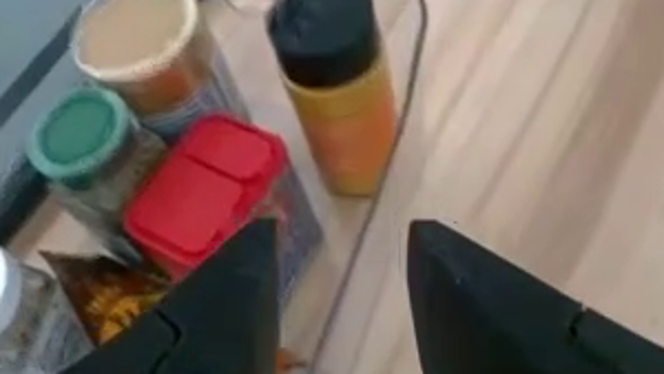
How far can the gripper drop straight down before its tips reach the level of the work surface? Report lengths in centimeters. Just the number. 22.1
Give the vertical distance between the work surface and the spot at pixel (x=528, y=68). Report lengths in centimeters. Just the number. 0.0
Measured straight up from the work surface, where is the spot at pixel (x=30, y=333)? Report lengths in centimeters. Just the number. 8.4
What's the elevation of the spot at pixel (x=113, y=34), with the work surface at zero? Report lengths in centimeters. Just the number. 11.5
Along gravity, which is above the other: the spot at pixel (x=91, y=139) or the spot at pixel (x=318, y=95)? spot at pixel (x=91, y=139)
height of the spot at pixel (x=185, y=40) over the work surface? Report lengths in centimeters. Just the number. 11.3
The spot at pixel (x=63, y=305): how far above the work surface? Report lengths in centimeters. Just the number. 7.2
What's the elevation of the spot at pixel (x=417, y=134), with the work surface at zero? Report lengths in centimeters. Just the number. 0.0
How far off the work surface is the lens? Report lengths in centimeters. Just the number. 32.2
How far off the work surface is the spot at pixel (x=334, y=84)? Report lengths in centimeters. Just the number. 9.3
